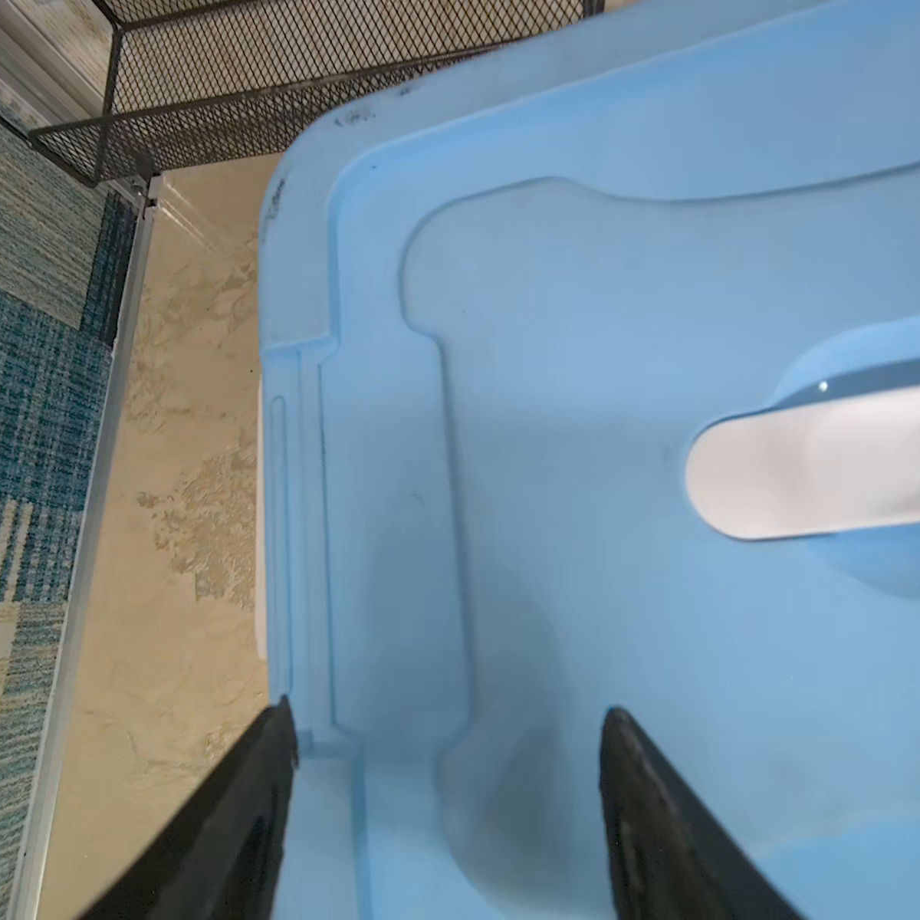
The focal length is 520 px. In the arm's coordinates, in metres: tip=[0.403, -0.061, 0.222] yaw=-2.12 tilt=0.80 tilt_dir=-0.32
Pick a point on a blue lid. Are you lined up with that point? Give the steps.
Blue lid: at (701, 205)
Where the gripper would land if it went straight down: (466, 716)
Gap right in the picture ≈ 0.066 m
Gap up in the picture ≈ 0.113 m
Picture right, in the arm's axes = (cos(yaw), sin(yaw)) = (cos(-2.12), sin(-2.12)) = (-0.522, -0.853)
Picture up, in the arm's axes = (-sin(yaw), cos(yaw)) = (0.853, -0.522)
Move = gap right × picture right + gap up × picture up = 0.066 × (-0.522, -0.853) + 0.113 × (0.853, -0.522) = (0.062, -0.115) m
Target = tip + move = (0.403, -0.061) + (0.062, -0.115) = (0.465, -0.176) m
Distance to move = √(0.062² + (-0.115)²) = 0.131 m
Lined up (within 0.02 m)? 0.131 ≥ 0.02, so no
